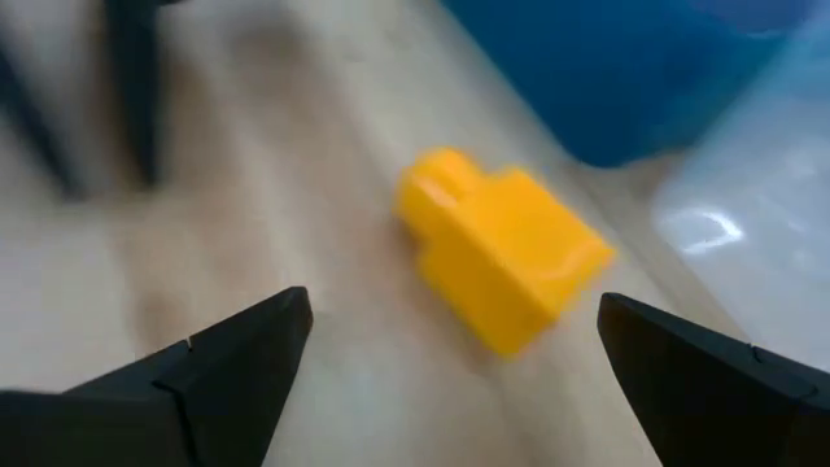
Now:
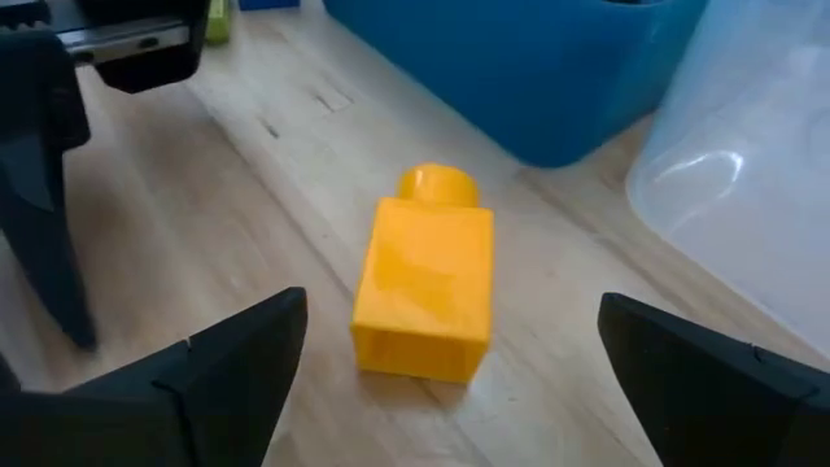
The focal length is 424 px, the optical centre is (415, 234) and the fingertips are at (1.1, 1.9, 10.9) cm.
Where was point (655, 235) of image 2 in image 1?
[668, 247]
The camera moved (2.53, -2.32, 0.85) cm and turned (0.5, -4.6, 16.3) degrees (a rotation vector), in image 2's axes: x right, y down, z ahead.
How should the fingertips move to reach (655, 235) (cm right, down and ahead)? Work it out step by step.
Same point in image 1: (668, 247)
Lens distortion: small
Corrected for the turn = (668, 247) rotated by (-0.5, 4.6, -16.3) degrees = (710, 171)
Shift in y = 171 - 235 = -64 px
Pixels from centre = 171 - 234 = -63 px
Depth = (focal length * move down - pixels from centre * move ahead) / shift = (424 * (-2.32) - (-63) * 0.85) / (-64) = (-983.68 - (-53.55)) / (-64) = -930.13 / (-64) = 14.5 cm
Right of the camera = (x - centre x) * depth / focal length = (655 - 415) * 14.5 / 424 = 8.2 cm
Down from the camera = (y - centre y) * depth / focal length = (235 - 234) * 14.5 / 424 = 0.0 cm
Offset = (right, down, depth) - fingertips = (8.2, 0.0, 14.5) - (1.1, 1.9, 10.9) = (7.1, -1.9, 3.6) cm
Between the fingers? no
